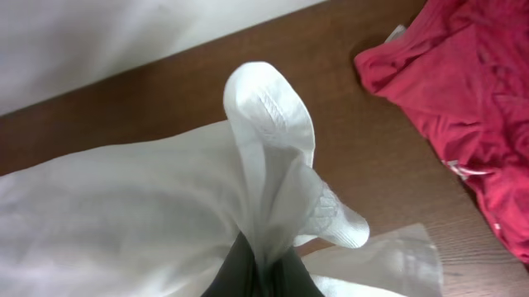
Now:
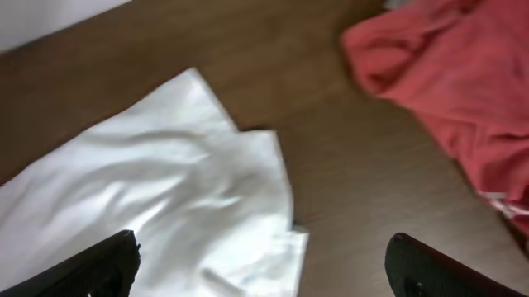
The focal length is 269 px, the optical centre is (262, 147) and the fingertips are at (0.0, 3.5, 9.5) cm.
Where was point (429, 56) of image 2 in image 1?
[408, 71]
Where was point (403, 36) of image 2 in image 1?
[393, 59]
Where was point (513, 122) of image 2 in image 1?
[465, 115]
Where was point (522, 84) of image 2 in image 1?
[472, 93]
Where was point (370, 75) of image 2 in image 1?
[372, 82]
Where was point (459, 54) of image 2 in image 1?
[429, 71]
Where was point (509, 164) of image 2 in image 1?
[462, 142]
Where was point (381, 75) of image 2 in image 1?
[378, 82]
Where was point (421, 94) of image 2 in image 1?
[403, 94]
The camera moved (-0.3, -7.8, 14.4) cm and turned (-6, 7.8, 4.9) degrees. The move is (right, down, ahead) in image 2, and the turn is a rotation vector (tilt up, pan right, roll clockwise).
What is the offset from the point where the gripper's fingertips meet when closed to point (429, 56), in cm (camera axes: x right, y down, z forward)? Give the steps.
Same point in image 1: (408, 71)
Lens distortion: small
Corrected for the turn = (408, 71) rotated by (6, -7.8, -4.9) degrees = (360, 35)
Shift in x = 360 - 429 = -69 px
Pixels from centre = 360 - 262 = 98 px
Depth = (focal length * move right - pixels from centre * move ahead) / shift = (269 * (-0.3) - 98 * 14.4) / (-69) = (-80.7 - 1411.2) / (-69) = -1491.9 / (-69) = 21.6 cm
Right of the camera: about 13.6 cm
Down from the camera: about -7.4 cm
From the fingertips = (right, down, depth) - fingertips = (13.6, -7.4, 21.6) - (0.0, 3.5, 9.5) = (13.6, -10.9, 12.1) cm
Between the fingers? no
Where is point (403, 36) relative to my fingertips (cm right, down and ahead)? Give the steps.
Same point in image 1: (393, 59)
Lens distortion: small
Corrected for the turn = (393, 59) rotated by (6, -7.8, -4.9) degrees = (346, 23)
Shift in x = 346 - 403 = -57 px
Pixels from centre = 346 - 262 = 84 px
Depth = (focal length * move right - pixels from centre * move ahead) / shift = (269 * (-0.3) - 84 * 14.4) / (-57) = (-80.7 - 1209.6) / (-57) = -1290.3 / (-57) = 22.6 cm
Right of the camera: about 12.0 cm
Down from the camera: about -9.4 cm
From the fingertips = (right, down, depth) - fingertips = (12.0, -9.4, 22.6) - (0.0, 3.5, 9.5) = (12.0, -12.9, 13.1) cm
Between the fingers? no
